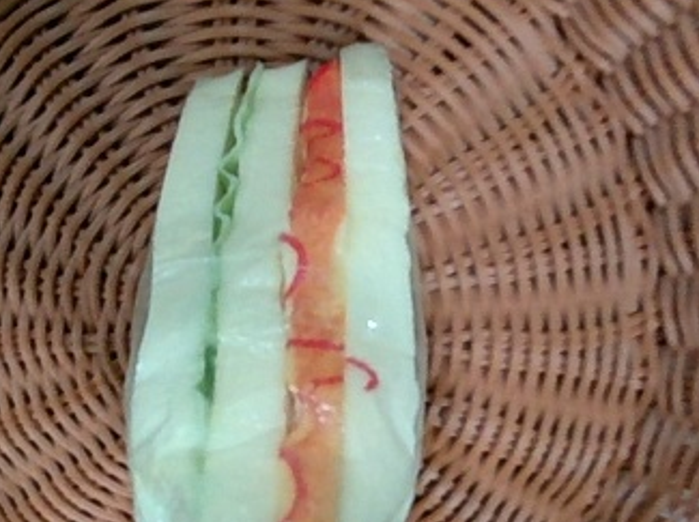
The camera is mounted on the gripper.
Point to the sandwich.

x=280, y=407

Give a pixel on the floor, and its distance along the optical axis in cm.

I'd need a view that shows the floor, and this one doesn't.

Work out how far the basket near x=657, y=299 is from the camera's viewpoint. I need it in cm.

~21.6 centimetres

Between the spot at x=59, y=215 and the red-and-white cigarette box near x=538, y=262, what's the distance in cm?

No red-and-white cigarette box in view, so I can't say.

